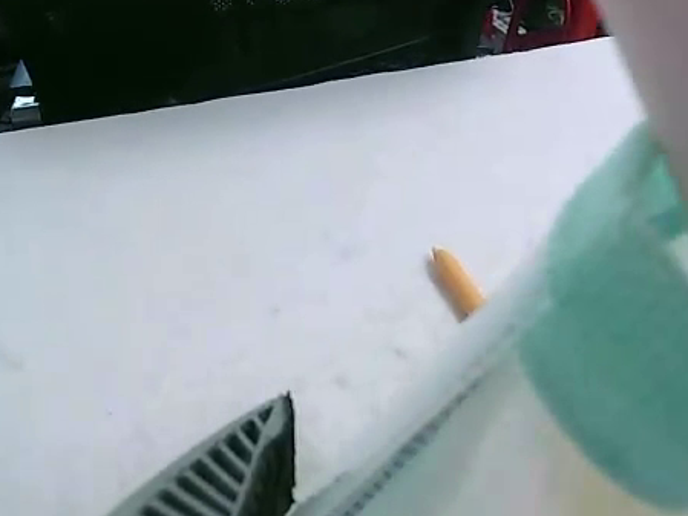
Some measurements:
What is the depth value of the spot at x=278, y=20? Reply in plain English.
=> 62.7 centimetres.
In this picture, how far from the camera is the spot at x=176, y=258? Reply in plain English.
=> Around 36.9 centimetres.
how far apart the spot at x=278, y=20 and the spot at x=460, y=69
Reply in plain English.
=> Around 19.3 centimetres.
Would you say the spot at x=581, y=121 or the spot at x=129, y=420 is farther from the camera? Reply in plain English.
=> I'd go with the spot at x=581, y=121.
How far does the spot at x=400, y=80 lie from the point of view of this shot? Reply in plain English.
=> Around 51.2 centimetres.
